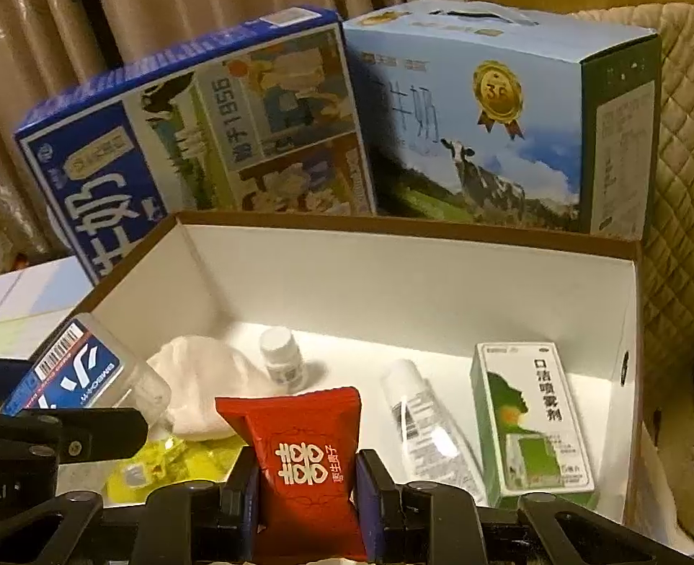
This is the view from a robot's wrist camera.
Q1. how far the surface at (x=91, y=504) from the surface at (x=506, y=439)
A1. about 0.252 m

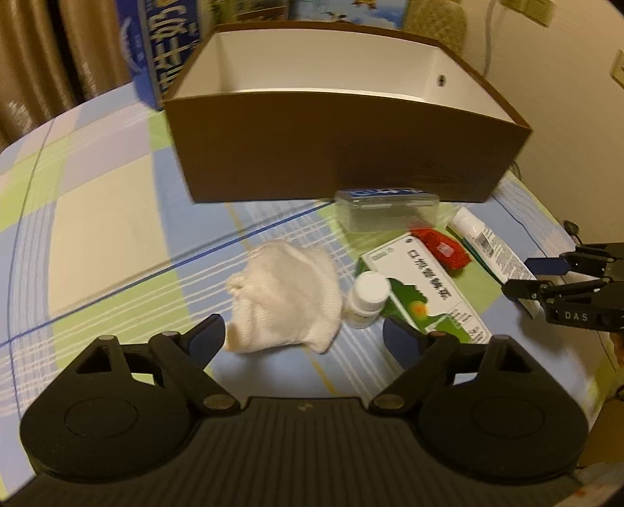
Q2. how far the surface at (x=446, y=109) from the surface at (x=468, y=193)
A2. about 0.129 m

